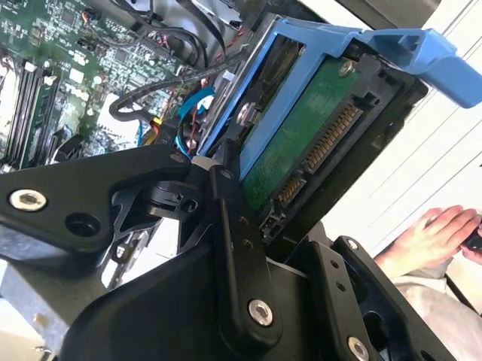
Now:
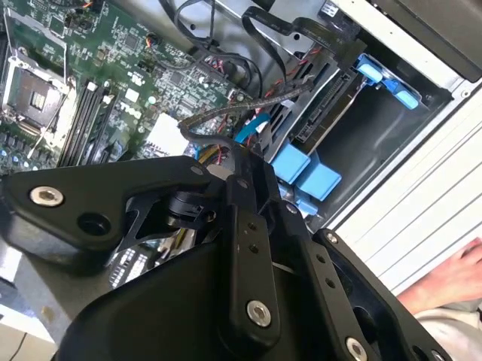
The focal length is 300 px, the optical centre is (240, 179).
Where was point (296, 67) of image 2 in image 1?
[235, 38]
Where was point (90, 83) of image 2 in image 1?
[28, 63]
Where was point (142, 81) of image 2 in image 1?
[86, 60]
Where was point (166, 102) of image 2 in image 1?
[114, 82]
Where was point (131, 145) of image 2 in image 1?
[81, 129]
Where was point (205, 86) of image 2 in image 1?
[152, 63]
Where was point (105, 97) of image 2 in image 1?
[45, 78]
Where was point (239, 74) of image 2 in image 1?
[187, 50]
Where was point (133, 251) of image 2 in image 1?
hidden
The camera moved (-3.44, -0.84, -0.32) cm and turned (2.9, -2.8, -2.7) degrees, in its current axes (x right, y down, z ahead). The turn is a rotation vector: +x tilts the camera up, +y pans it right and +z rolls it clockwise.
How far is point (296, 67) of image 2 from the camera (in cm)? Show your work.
In image 1: (235, 38)
Lens distortion: small
Corrected for the turn = (235, 38) rotated by (-2.9, 2.8, 2.7) degrees = (256, 56)
Disparity in x = 256 − 296 = -40 px
Pixels from centre = 256 − 240 = 16 px
Depth = (focal length × move right − pixels from centre × move ahead) / disparity = (300 × (-3.44) − 16 × (-0.32)) / (-40) = (-1032 − (-5.12)) / (-40) = -1026.88 / (-40) = 25.7 cm
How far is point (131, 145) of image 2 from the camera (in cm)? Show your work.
In image 1: (81, 129)
Lens distortion: small
Corrected for the turn = (81, 129) rotated by (-2.9, 2.8, 2.7) degrees = (103, 139)
Disparity in x = 103 − 131 = -28 px
Pixels from centre = 103 − 240 = -137 px
Depth = (focal length × move right − pixels from centre × move ahead) / disparity = (300 × (-3.44) − (-137) × (-0.32)) / (-28) = (-1032 − 43.84) / (-28) = -1075.84 / (-28) = 38.4 cm
